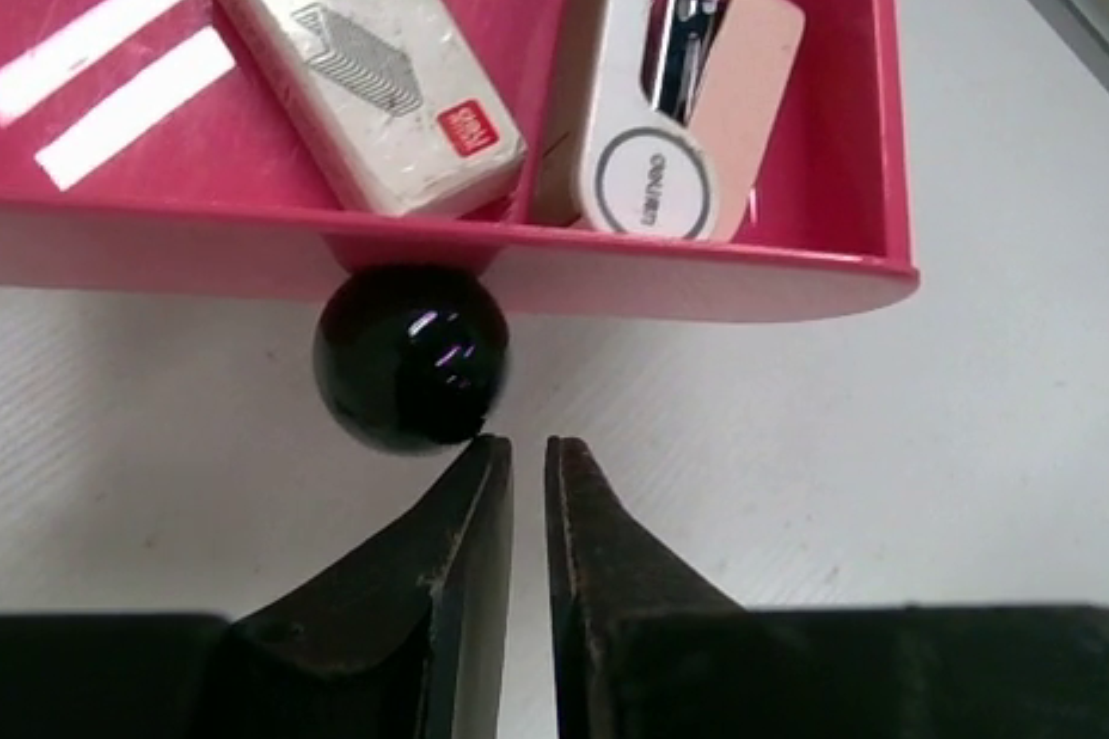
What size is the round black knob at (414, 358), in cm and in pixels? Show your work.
True span ~ 2.9 cm
Edge pixels: (314, 358), (507, 358)
Span in pixels = 507 - 314 = 193 px
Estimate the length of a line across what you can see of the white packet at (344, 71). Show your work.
True span ~ 3.1 cm
Edge pixels: (285, 106), (448, 10)
Span in pixels = sqrt((448 - 285)**2 + (106 - 10)**2) = 189 px
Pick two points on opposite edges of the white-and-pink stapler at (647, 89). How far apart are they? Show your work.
True span ~ 4.0 cm
Edge pixels: (556, 61), (771, 127)
Span in pixels = sqrt((771 - 556)**2 + (127 - 61)**2) = 225 px
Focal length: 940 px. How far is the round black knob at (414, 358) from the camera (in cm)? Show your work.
Depth = focal length * true span / span in pixels = 940 * 2.9 / 193 = 14.1 cm
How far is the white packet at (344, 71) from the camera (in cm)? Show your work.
Depth = focal length * true span / span in pixels = 940 * 3.1 / 189 = 15.4 cm
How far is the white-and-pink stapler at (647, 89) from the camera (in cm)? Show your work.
Depth = focal length * true span / span in pixels = 940 * 4.0 / 225 = 16.7 cm
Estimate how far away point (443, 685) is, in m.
0.09
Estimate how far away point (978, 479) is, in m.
0.34
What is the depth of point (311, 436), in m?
0.27
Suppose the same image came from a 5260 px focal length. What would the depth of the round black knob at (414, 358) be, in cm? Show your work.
Depth = focal length * true span / span in pixels = 5260 * 2.9 / 193 = 79.0 cm
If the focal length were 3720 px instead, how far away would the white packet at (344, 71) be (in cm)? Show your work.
Depth = focal length * true span / span in pixels = 3720 * 3.1 / 189 = 61.0 cm
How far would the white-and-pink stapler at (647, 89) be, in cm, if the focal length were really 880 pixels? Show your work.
Depth = focal length * true span / span in pixels = 880 * 4.0 / 225 = 15.6 cm
